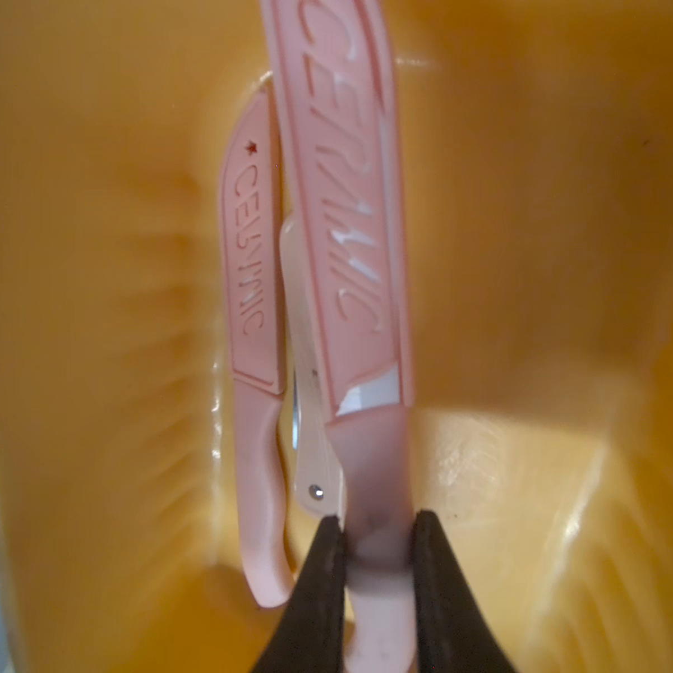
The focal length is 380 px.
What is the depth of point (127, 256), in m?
0.108
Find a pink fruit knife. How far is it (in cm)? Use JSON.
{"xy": [250, 204], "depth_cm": 12.3}
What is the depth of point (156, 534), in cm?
14.3
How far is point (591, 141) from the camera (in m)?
0.098
